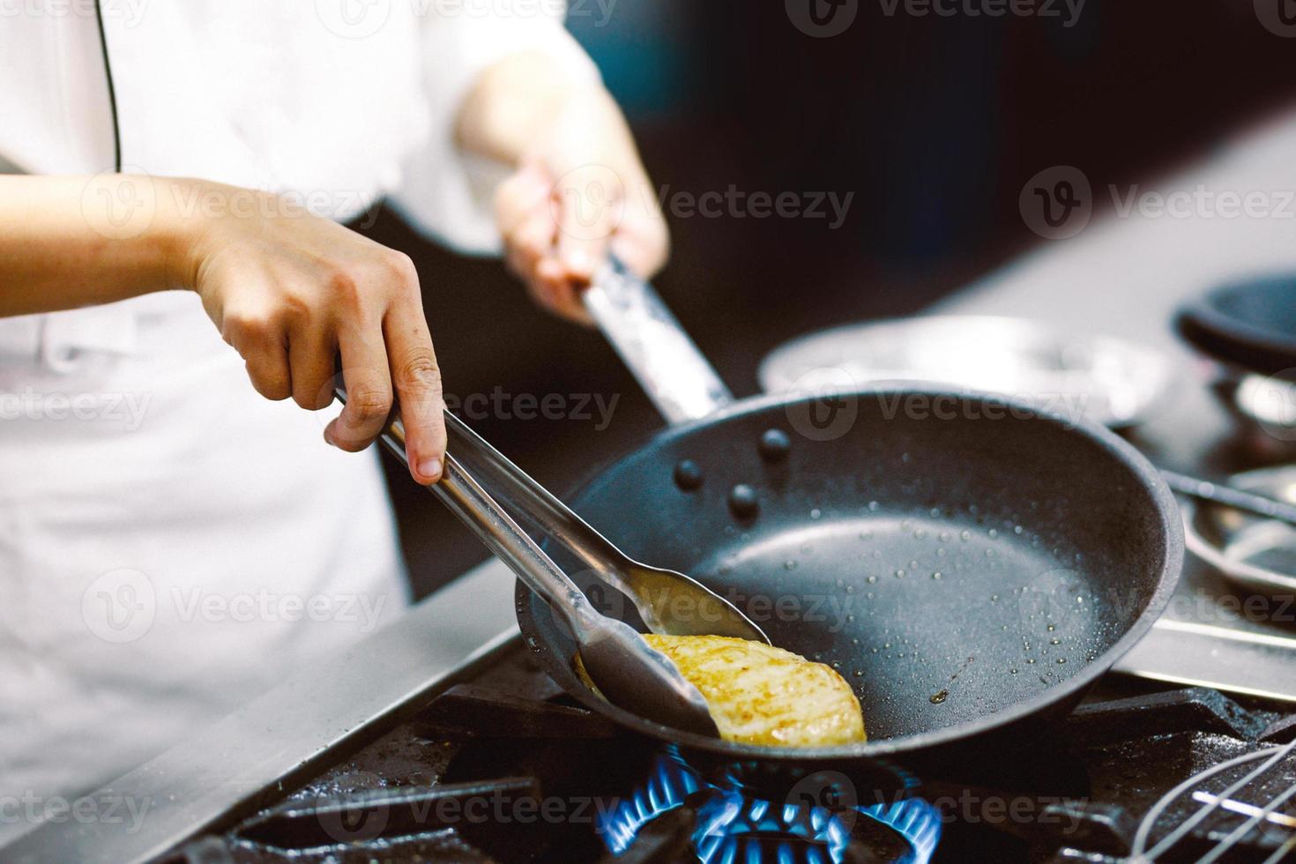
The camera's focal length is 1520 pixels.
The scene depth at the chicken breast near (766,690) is 60 centimetres.
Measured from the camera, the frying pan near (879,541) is 75 centimetres away.
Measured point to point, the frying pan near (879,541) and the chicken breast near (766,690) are 17 centimetres apart.
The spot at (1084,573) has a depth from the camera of 69 centimetres.
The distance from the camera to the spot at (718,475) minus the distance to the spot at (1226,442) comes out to -14 centimetres.
